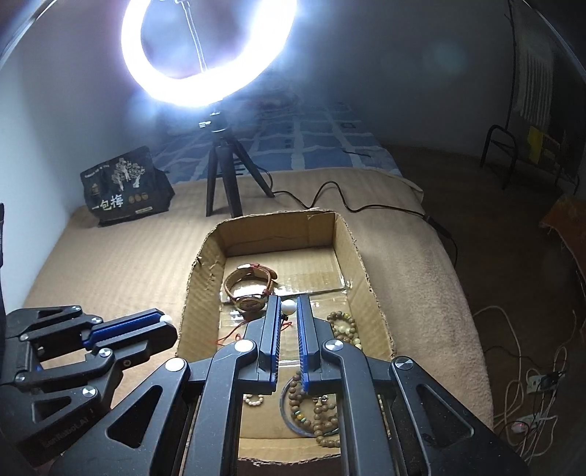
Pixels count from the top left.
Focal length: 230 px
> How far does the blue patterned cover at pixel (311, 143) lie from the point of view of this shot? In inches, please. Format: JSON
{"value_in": 25.7}
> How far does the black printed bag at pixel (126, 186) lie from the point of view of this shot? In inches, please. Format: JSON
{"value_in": 15.5}
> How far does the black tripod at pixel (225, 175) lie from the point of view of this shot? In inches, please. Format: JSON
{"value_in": 12.2}
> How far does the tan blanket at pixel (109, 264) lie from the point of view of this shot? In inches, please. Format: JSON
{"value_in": 13.4}
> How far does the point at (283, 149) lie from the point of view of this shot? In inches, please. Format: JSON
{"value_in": 24.9}
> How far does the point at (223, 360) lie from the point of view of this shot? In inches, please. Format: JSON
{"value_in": 2.8}
